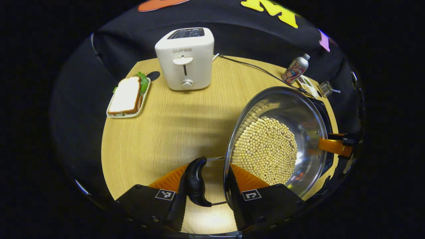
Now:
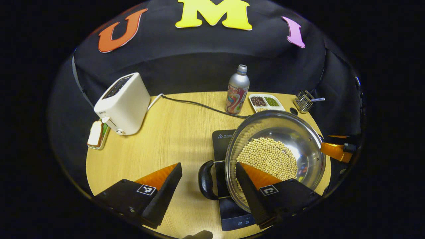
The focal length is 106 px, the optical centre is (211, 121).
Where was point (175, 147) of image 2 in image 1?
hidden
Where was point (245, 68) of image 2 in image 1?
[308, 56]
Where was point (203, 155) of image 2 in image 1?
hidden
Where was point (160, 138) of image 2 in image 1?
[240, 94]
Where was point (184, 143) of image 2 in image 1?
hidden
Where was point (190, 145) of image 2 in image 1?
hidden
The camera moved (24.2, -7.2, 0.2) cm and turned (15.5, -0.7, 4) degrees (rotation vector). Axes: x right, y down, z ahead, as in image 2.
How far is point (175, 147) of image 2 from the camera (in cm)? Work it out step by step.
In image 1: hidden, so can't triangulate
Depth ≈ 28.2 cm
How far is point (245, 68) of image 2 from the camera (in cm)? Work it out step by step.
In image 1: (308, 56)
Lens distortion: too large to triangulate
Depth ≈ 24.5 cm
